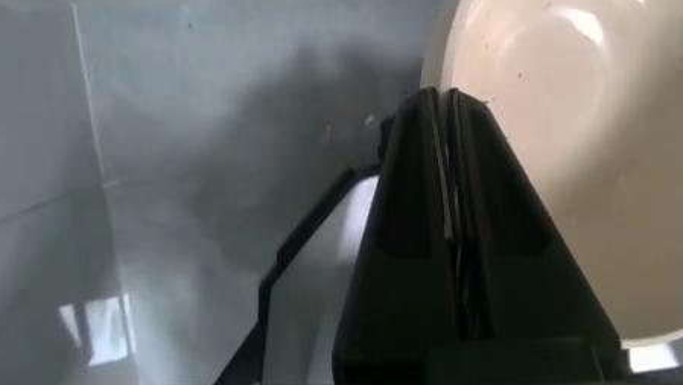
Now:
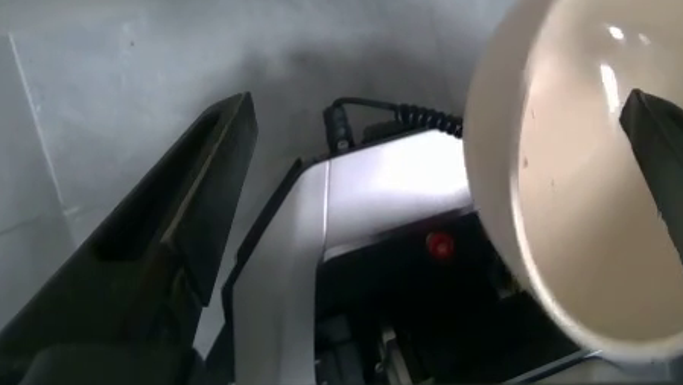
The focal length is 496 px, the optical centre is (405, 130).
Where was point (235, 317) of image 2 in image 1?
[269, 317]
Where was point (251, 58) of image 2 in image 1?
[304, 54]
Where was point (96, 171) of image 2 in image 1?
[139, 147]
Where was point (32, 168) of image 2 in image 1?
[80, 138]
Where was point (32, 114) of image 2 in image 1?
[85, 85]
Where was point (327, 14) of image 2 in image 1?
[385, 19]
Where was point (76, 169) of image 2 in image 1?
[120, 144]
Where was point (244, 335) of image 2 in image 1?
[276, 336]
